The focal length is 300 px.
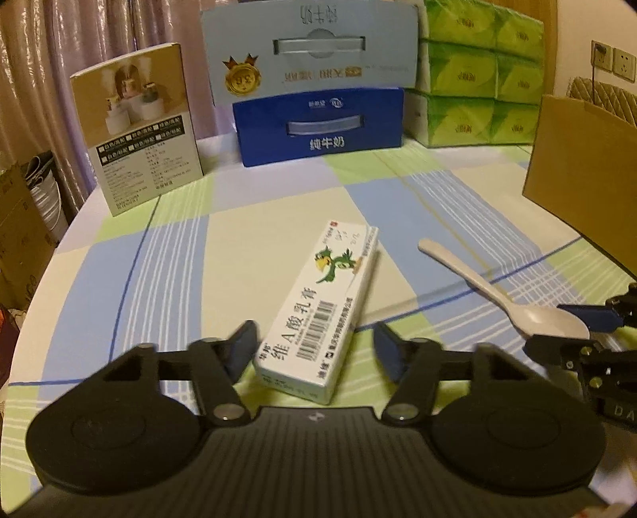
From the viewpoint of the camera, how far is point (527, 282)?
0.190 m

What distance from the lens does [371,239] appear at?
0.651ft

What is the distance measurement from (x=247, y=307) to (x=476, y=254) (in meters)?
0.182

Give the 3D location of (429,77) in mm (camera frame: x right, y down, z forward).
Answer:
(152, -235, 325)

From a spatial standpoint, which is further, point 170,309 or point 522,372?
point 170,309

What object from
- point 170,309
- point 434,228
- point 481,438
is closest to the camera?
point 481,438

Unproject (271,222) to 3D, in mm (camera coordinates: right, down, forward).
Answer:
(-40, -28, 267)

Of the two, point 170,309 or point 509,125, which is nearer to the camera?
point 170,309

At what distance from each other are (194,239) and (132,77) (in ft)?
0.640

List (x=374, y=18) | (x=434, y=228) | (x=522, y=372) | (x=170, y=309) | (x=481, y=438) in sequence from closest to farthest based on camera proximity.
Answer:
(x=481, y=438), (x=522, y=372), (x=170, y=309), (x=434, y=228), (x=374, y=18)

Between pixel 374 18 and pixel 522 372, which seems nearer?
pixel 522 372

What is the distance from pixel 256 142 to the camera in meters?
0.346

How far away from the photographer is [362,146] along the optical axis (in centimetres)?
38.1

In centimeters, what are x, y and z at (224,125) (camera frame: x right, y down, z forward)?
(-35.8, -50.4, 104.6)

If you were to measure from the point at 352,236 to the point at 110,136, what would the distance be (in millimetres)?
278

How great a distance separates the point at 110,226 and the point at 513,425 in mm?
373

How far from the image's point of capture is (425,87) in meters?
0.340

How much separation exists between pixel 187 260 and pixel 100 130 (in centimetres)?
18.7

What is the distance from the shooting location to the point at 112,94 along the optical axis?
0.738ft

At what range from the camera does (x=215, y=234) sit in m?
0.258

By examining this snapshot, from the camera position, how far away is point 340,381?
0.151 m

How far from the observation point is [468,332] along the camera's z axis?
166 mm

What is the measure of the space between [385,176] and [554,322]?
0.783 feet
